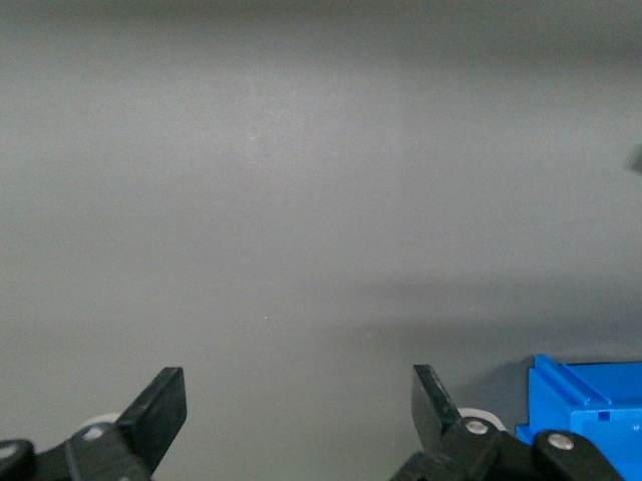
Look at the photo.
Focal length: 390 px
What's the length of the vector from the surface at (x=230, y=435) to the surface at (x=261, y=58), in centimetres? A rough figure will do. Looks like 58 centimetres.
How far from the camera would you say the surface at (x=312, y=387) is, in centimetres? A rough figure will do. The depth is 61 centimetres.
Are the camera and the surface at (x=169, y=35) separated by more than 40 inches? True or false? false
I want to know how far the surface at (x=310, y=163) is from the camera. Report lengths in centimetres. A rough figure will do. Estimated at 56 centimetres.
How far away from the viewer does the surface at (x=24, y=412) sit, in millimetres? Maybe 642 millimetres.
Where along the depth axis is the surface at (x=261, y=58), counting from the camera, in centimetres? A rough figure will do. About 54 centimetres from the camera.
